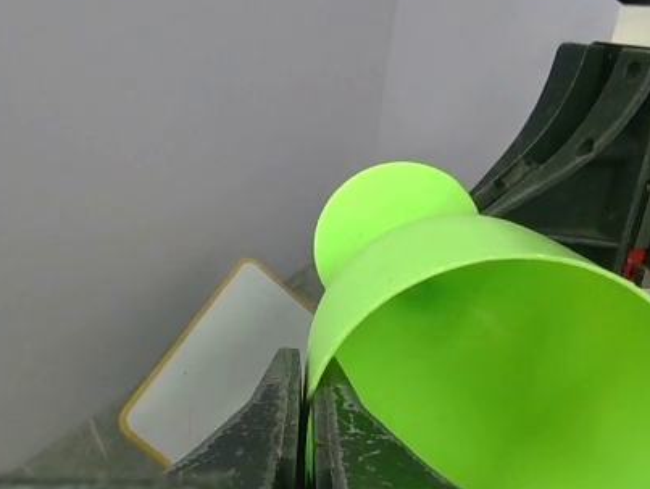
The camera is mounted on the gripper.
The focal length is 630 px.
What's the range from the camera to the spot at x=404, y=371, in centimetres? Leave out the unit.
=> 19.6
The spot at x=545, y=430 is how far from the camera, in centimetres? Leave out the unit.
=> 16.8
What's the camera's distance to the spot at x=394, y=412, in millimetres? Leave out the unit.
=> 189
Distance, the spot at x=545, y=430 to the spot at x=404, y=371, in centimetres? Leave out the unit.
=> 4.6
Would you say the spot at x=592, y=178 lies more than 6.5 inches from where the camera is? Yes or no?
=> Yes.
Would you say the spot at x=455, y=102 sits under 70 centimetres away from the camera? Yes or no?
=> No.
